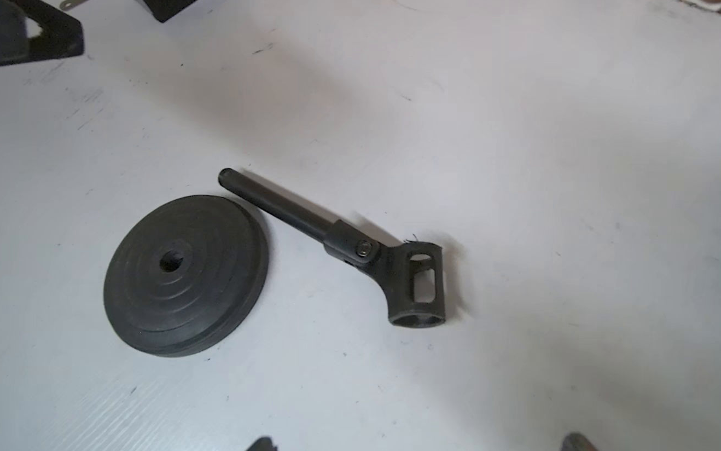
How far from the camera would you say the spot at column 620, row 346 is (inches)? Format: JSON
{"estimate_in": 7.9}

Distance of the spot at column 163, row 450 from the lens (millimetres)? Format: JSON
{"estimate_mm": 237}

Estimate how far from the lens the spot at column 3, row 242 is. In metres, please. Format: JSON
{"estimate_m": 0.341}

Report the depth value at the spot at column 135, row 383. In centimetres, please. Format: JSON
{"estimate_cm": 26.2}

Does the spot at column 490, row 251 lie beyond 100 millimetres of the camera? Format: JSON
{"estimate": true}

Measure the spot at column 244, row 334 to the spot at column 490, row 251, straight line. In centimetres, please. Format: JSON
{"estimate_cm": 17.8}

